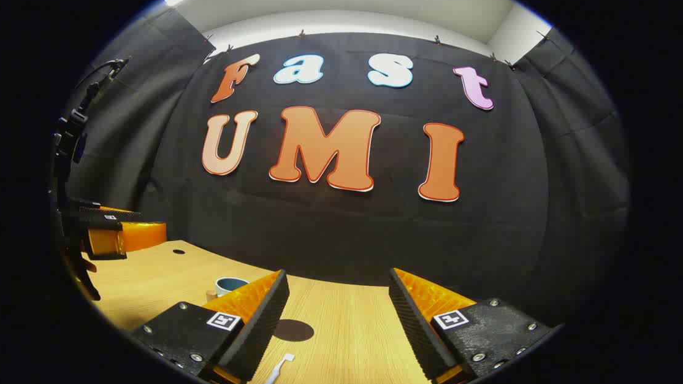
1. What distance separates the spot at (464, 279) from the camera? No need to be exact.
56 centimetres.
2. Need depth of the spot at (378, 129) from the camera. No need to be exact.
63 centimetres.
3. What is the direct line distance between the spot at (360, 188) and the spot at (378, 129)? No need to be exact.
23 centimetres.
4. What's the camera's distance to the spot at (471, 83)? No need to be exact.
61 centimetres.
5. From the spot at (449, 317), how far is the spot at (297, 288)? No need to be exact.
59 centimetres.
